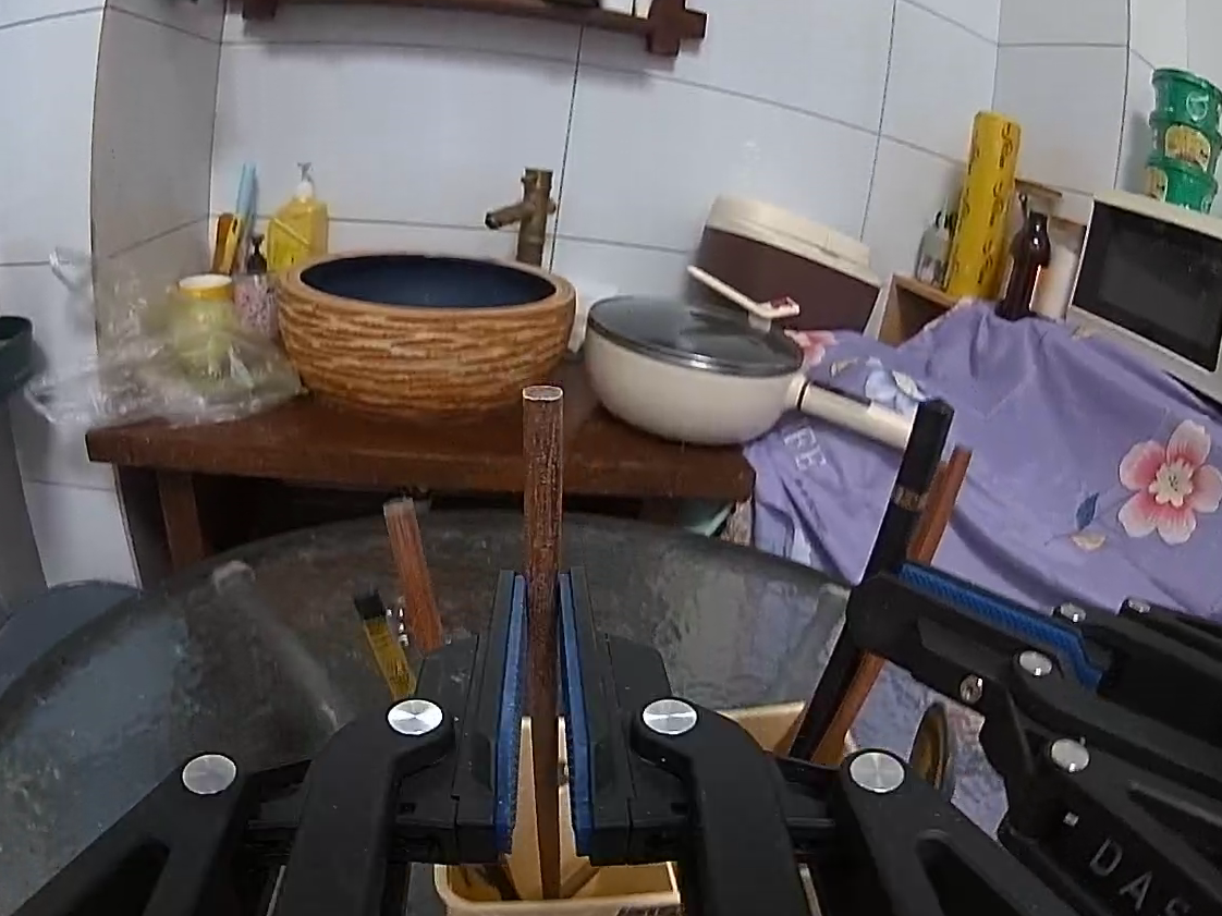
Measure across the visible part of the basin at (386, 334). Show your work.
Real size ~ 34.6 cm
Opposite edges: (281, 335), (567, 335)
Size in the image = 567 - 281 = 286 px
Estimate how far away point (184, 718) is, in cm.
33.9
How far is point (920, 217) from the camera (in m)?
1.166
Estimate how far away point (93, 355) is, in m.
0.658
